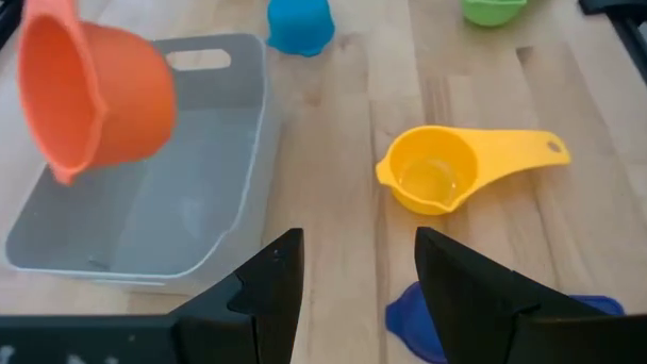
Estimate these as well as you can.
The yellow cup located at (438, 174) and the basket located at (185, 214) are 8in apart.
Judging by eye, the yellow cup located at (438, 174) is 10in from the camera.
Of the basket located at (185, 214) and the spot at (29, 21), the one sitting further away is the basket located at (185, 214).
The camera sees the spot at (253, 170) at a depth of 10in.
